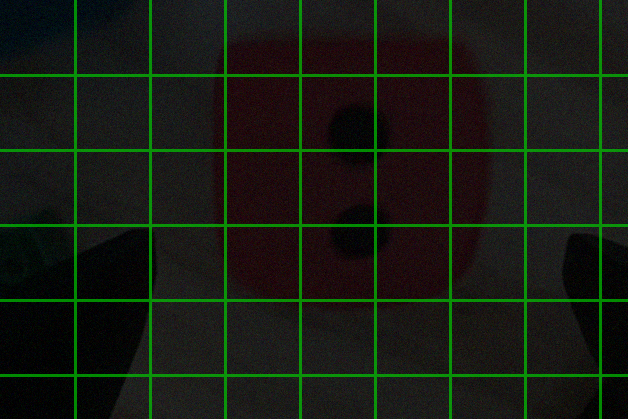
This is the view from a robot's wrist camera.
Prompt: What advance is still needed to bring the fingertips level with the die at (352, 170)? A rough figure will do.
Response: 50mm.

